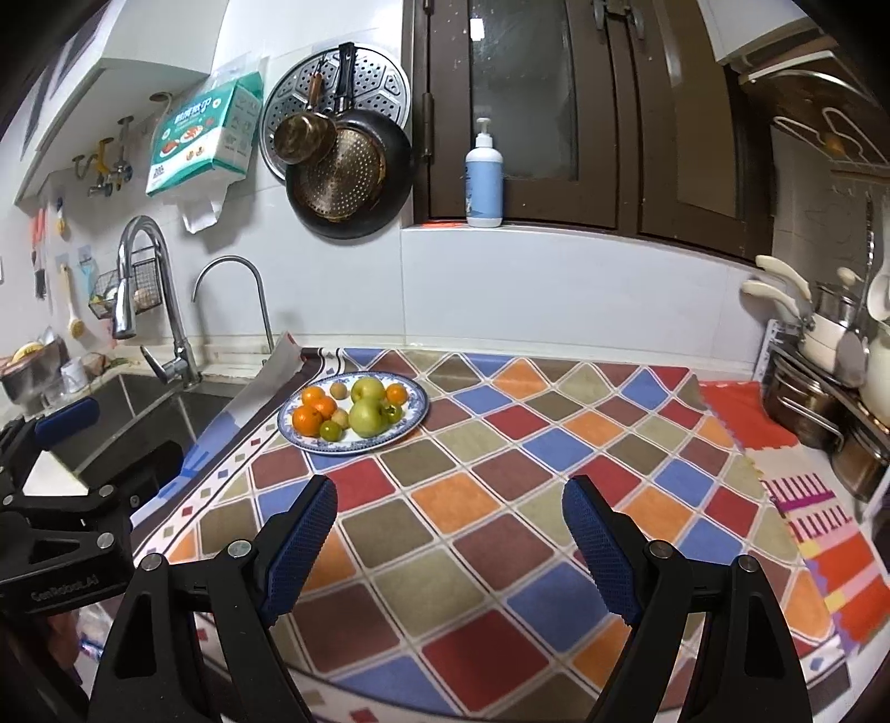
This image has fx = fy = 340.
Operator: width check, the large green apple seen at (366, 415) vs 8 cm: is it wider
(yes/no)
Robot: No.
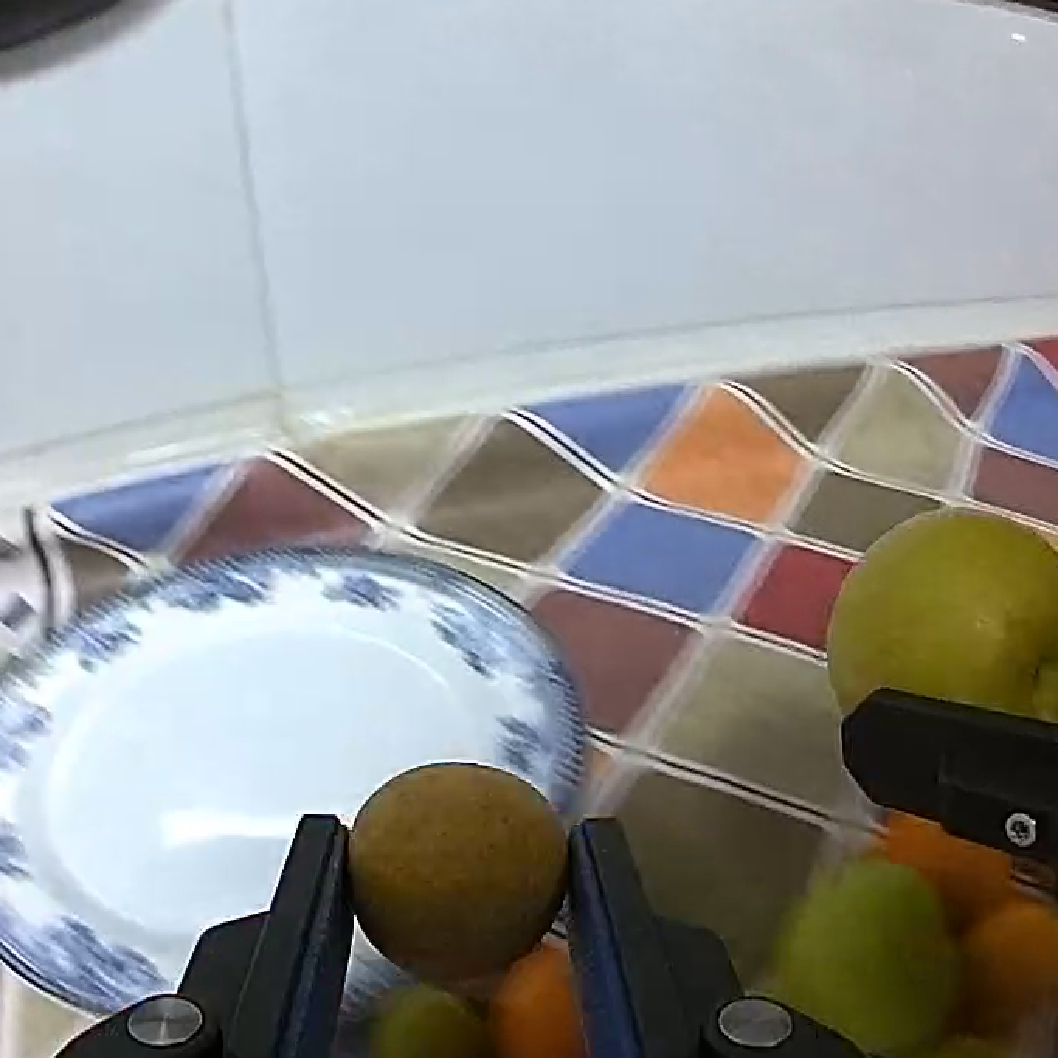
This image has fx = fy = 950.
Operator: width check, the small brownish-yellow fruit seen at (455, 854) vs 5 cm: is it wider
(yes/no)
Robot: No.
